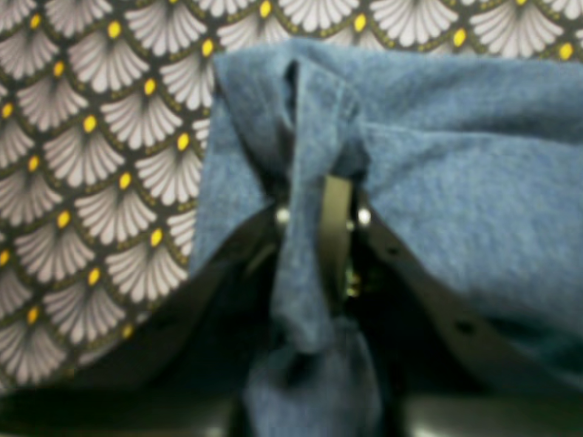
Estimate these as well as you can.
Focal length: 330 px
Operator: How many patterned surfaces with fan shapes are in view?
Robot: There is one surface with a fan-shaped pattern.
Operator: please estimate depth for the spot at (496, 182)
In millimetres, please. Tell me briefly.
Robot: 109 mm, roughly.
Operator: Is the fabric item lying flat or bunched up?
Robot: bunched up and creased
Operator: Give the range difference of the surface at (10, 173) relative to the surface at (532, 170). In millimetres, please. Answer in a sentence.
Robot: The surface at (10, 173) is farther by 50 mm.
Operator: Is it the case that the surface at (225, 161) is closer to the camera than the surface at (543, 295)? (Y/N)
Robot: N.
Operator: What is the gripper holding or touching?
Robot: a piece of blue fabric
